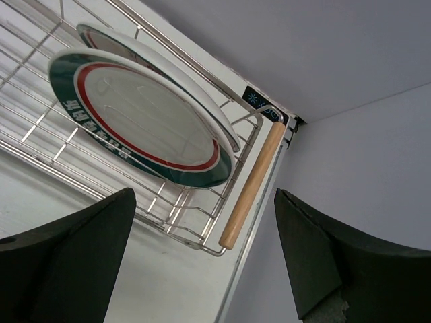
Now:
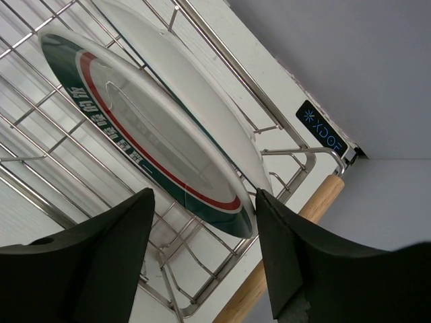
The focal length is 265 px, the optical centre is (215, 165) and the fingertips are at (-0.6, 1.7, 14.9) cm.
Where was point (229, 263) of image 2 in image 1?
[220, 204]
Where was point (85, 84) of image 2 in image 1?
[78, 95]
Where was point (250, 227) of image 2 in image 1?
[230, 167]
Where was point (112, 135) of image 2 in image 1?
[102, 137]
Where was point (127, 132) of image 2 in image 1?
[115, 132]
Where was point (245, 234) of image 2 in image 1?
[225, 175]
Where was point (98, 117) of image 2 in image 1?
[89, 124]
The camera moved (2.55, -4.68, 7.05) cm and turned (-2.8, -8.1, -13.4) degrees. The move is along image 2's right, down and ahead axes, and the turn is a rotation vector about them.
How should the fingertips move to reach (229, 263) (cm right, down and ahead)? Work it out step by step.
In image 1: (220, 204)
Lens distortion: small
Corrected for the turn = (220, 204) rotated by (2.8, 8.1, 13.4) degrees = (250, 196)
Parallax in y = 196 − 263 = -67 px
Pixels from centre = 196 − 165 = 31 px
Depth = (focal length × move down − pixels from centre × move ahead) ÷ parallax = (265 × (-4.68) − 31 × 7.05) ÷ (-67) = (-1240.2 − 218.55) ÷ (-67) = -1458.75 ÷ (-67) = 21.8 cm
Right of the camera = (x − centre x) × depth ÷ focal length = (229 − 215) × 21.8 ÷ 265 = 1.2 cm
Down from the camera = (y − centre y) × depth ÷ focal length = (263 − 165) × 21.8 ÷ 265 = 8.1 cm
Offset = (right, down, depth) − fingertips = (1.2, 8.1, 21.8) − (-0.6, 1.7, 14.9) = (1.8, 6.4, 6.9) cm
Would closing now pinch that exact spot? no
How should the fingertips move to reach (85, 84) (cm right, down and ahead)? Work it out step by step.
In image 1: (78, 95)
Lens distortion: small
Corrected for the turn = (78, 95) rotated by (2.8, 8.1, 13.4) degrees = (141, 61)
Parallax in x = 141 − 85 = 56 px
Pixels from centre = 141 − 215 = -74 px
Depth = (focal length × move right − pixels from centre × move ahead) ÷ parallax = (265 × 2.55 − (-74) × 7.05) ÷ 56 = (675.75 − (-521.7)) ÷ 56 = 1197.45 ÷ 56 = 21.4 cm
Right of the camera ≈ -10.7 cm
Down from the camera ≈ -6.6 cm
Offset = (right, down, depth) − fingertips = (-10.7, -6.6, 21.4) − (-0.6, 1.7, 14.9) = (-10.1, -8.3, 6.5) cm
Would closing now pinch that exact spot? no
